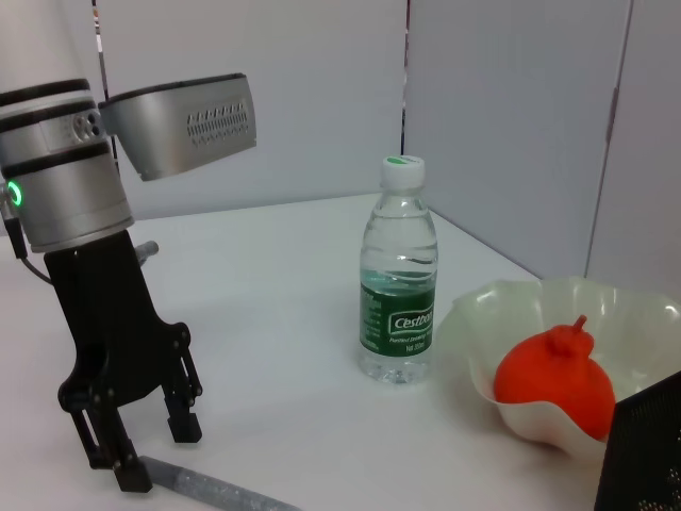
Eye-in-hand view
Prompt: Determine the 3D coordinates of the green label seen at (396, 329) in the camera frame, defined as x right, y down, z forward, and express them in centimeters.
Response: (3.7, 5.5, 49.0)

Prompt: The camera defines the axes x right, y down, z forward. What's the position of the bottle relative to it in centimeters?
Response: (3.7, 0.7, 47.5)

